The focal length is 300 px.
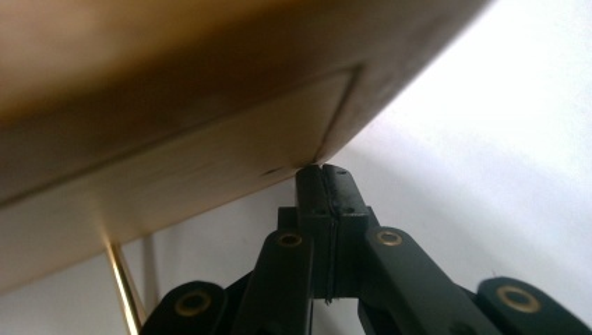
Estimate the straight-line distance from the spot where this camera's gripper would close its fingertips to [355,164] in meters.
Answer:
0.028

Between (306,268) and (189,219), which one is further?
(189,219)

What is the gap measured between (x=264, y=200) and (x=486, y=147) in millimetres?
95

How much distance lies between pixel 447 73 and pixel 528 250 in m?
0.086

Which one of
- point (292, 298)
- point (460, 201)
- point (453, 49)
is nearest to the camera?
point (292, 298)

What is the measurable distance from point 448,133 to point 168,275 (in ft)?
0.438

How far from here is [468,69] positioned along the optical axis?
0.146m

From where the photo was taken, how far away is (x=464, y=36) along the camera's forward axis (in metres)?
0.155

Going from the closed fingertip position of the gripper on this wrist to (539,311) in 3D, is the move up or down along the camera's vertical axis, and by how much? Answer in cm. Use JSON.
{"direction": "down", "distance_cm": 1.7}

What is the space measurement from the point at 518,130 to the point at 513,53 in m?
0.045

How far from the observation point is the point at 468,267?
0.108m

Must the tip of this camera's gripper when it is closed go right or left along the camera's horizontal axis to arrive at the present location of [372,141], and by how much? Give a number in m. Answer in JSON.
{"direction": "right", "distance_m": 0.026}

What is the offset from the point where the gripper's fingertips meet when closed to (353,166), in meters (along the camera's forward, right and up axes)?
(0.020, 0.017, 0.007)

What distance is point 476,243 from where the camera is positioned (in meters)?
0.111

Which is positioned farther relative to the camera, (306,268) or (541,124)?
(541,124)

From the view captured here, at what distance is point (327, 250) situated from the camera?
0.250ft

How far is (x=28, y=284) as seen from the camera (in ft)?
0.418

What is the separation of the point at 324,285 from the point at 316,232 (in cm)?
1.5

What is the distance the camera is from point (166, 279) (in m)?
0.123

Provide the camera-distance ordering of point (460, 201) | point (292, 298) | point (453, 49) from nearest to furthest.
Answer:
1. point (292, 298)
2. point (460, 201)
3. point (453, 49)

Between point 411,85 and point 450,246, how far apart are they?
7.7 cm

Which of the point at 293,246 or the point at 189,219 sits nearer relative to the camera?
the point at 293,246

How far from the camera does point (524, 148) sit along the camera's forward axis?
0.407ft

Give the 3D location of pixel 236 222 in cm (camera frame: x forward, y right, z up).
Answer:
(12.7, -2.5, -2.3)

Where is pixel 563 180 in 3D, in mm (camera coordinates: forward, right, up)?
(116, 103, -5)

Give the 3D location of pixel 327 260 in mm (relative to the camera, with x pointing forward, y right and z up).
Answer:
(76, 8, -23)

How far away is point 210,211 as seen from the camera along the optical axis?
130 millimetres
